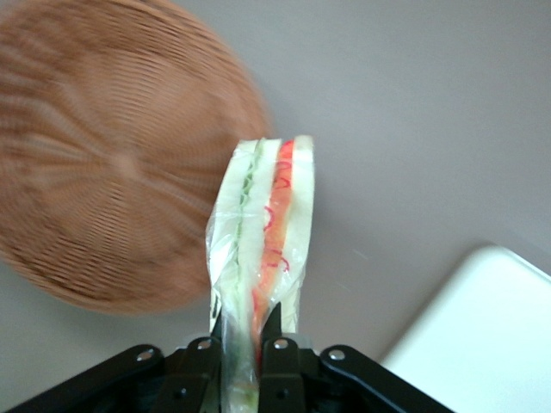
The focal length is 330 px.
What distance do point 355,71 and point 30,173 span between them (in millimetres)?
343

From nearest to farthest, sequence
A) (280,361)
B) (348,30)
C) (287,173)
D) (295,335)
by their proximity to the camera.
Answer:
1. (280,361)
2. (295,335)
3. (287,173)
4. (348,30)

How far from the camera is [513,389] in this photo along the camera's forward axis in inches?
15.67

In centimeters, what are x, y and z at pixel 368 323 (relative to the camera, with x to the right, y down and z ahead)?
(10.5, 13.0, 38.6)

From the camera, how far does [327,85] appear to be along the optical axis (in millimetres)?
323

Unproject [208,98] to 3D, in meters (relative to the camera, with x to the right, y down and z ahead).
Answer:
(-0.066, -0.107, 0.317)

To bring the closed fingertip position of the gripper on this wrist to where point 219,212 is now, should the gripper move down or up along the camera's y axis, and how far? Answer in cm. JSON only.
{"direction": "up", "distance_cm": 5.2}

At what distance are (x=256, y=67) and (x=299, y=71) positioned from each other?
0.04 meters

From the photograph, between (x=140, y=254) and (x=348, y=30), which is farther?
(x=140, y=254)

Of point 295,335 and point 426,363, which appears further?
point 426,363

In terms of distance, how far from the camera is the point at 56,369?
41.5 centimetres

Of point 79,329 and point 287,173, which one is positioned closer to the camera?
point 287,173

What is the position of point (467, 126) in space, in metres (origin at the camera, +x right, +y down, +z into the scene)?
(0.187, -0.084, 0.328)

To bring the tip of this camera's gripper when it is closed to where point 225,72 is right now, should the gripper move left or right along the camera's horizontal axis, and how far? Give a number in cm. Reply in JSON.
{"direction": "left", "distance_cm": 3.1}

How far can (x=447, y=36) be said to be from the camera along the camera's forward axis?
309mm

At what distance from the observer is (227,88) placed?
0.944 ft

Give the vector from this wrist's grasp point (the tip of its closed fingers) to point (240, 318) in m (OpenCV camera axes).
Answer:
(-0.002, -0.011, -0.034)

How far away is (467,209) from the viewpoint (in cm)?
34.9

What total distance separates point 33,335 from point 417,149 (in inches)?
19.37

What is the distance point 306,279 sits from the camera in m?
0.38

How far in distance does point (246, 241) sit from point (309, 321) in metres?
0.28

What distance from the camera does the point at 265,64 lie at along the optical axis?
32.0 centimetres

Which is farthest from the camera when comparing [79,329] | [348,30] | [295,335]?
[79,329]

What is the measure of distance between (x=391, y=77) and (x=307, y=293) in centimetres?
24.3

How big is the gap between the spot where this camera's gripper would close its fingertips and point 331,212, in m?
0.21

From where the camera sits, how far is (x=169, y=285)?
0.33 meters

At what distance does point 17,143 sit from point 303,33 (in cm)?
30.2
